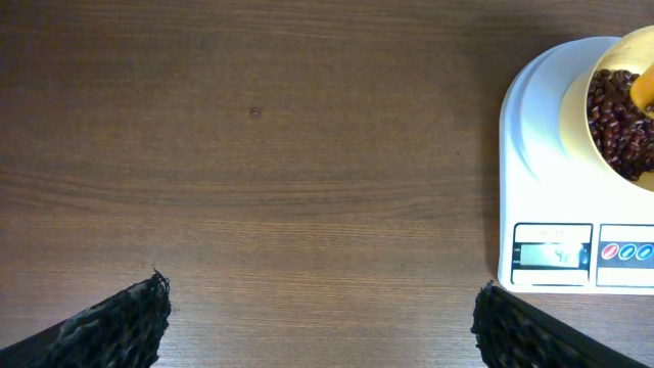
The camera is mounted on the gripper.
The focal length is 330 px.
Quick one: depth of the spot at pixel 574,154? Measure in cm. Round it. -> 25 cm.
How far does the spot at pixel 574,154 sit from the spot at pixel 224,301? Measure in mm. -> approx 317 mm
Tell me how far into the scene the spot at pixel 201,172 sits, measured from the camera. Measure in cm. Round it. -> About 31 cm from the camera.
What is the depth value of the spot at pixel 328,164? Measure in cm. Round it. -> The spot at pixel 328,164 sits about 31 cm away.
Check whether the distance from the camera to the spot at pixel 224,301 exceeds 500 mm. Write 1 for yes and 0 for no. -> 0
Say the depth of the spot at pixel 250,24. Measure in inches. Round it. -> It's roughly 13 in from the lens.
